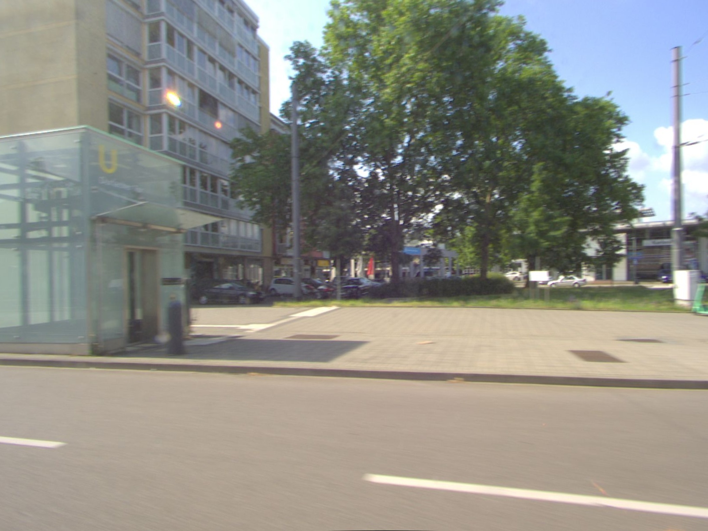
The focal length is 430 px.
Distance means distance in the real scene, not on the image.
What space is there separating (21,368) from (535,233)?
17871 millimetres

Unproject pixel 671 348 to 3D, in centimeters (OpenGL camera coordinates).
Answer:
(658, -165, -860)

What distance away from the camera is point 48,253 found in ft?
30.1

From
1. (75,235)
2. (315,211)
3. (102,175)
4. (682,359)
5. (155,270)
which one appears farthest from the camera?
(315,211)

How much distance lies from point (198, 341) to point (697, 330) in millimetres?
12978

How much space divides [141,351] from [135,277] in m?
2.33

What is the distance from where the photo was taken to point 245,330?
12.9m

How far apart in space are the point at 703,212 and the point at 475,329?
1860 centimetres

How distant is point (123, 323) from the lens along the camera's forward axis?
11674mm

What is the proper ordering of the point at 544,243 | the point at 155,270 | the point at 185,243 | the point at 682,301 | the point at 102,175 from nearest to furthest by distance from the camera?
the point at 102,175 → the point at 155,270 → the point at 682,301 → the point at 544,243 → the point at 185,243

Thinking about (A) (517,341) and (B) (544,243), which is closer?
(A) (517,341)

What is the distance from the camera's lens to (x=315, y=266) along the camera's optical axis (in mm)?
53401

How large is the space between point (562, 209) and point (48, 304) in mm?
34096

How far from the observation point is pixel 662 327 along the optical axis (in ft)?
38.8

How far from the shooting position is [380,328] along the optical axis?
12640 millimetres

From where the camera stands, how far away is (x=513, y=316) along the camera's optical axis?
1463 centimetres

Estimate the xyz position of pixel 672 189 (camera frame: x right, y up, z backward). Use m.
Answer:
(13.14, 3.03, -17.20)

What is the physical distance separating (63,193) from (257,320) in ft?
24.0

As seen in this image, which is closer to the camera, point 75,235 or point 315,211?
point 75,235

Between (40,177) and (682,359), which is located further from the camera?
(40,177)

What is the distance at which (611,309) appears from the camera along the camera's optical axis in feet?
51.6

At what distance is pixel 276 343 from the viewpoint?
10.0 meters

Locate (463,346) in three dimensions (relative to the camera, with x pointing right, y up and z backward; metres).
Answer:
(2.36, -1.68, -9.16)
